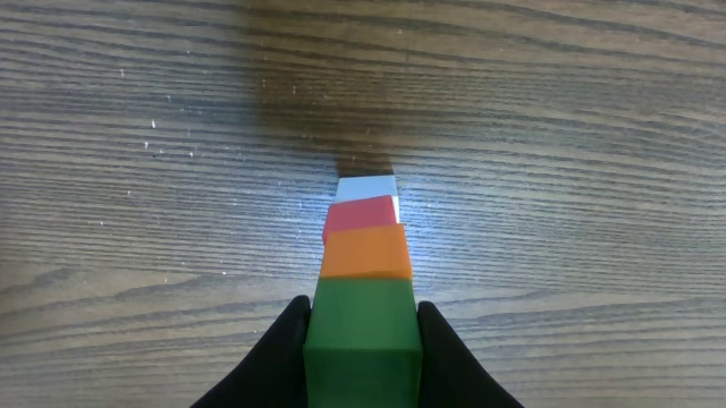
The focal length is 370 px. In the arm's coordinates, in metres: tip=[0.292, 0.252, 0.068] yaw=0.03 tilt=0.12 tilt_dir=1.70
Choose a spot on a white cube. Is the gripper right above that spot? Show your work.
White cube: at (369, 186)
Spot straight below the gripper: (362, 321)
Error right in the image ≈ 0.000 m
Error up in the image ≈ 0.016 m
Image right, in the arm's axes = (cos(yaw), sin(yaw)) = (cos(0.03), sin(0.03)) = (1.000, 0.030)
Image up, in the arm's axes = (-sin(yaw), cos(yaw)) = (-0.030, 1.000)
Move = error right × image right + error up × image up = 0.000 × (1.000, 0.030) + 0.016 × (-0.030, 1.000) = (0.000, 0.016) m
Goal = tip + move = (0.292, 0.252) + (0.000, 0.016) = (0.292, 0.268) m
Length of the move = √(0.000² + 0.016²) = 0.016 m
Lined up (within 0.02 m)? 0.016 < 0.02, so yes
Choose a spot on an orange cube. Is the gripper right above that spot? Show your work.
Orange cube: at (363, 252)
Spot straight below the gripper: (362, 321)
Error right in the image ≈ -0.001 m
Error up in the image ≈ 0.011 m
Image right, in the arm's axes = (cos(yaw), sin(yaw)) = (cos(0.03), sin(0.03)) = (1.000, 0.030)
Image up, in the arm's axes = (-sin(yaw), cos(yaw)) = (-0.030, 1.000)
Move = error right × image right + error up × image up = -0.001 × (1.000, 0.030) + 0.011 × (-0.030, 1.000) = (-0.001, 0.011) m
Goal = tip + move = (0.292, 0.252) + (-0.001, 0.011) = (0.291, 0.263) m
Length of the move = √((-0.001)² + 0.011²) = 0.011 m
Lined up (within 0.02 m)? 0.011 < 0.02, so yes
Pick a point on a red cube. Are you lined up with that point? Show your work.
Red cube: at (362, 213)
Spot straight below the gripper: (362, 321)
Error right in the image ≈ -0.002 m
Error up in the image ≈ 0.014 m
Image right, in the arm's axes = (cos(yaw), sin(yaw)) = (cos(0.03), sin(0.03)) = (1.000, 0.030)
Image up, in the arm's axes = (-sin(yaw), cos(yaw)) = (-0.030, 1.000)
Move = error right × image right + error up × image up = -0.002 × (1.000, 0.030) + 0.014 × (-0.030, 1.000) = (-0.002, 0.014) m
Goal = tip + move = (0.292, 0.252) + (-0.002, 0.014) = (0.290, 0.266) m
Length of the move = √((-0.002)² + 0.014²) = 0.014 m
Lined up (within 0.02 m)? 0.014 < 0.02, so yes
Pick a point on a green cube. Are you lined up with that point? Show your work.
Green cube: at (362, 339)
Spot straight below the gripper: (362, 321)
Error right in the image ≈ 0.000 m
Error up in the image ≈ 0.008 m (measured in the arm's xy plane; from this camera angle, the point appears below the landing spot)
Image right, in the arm's axes = (cos(yaw), sin(yaw)) = (cos(0.03), sin(0.03)) = (1.000, 0.030)
Image up, in the arm's axes = (-sin(yaw), cos(yaw)) = (-0.030, 1.000)
Move = error right × image right + error up × image up = 0.000 × (1.000, 0.030) + 0.008 × (-0.030, 1.000) = (0.000, 0.008) m
Goal = tip + move = (0.292, 0.252) + (0.000, 0.008) = (0.292, 0.260) m
Length of the move = √(0.000² + 0.008²) = 0.008 m
Lined up (within 0.02 m)? 0.008 < 0.02, so yes
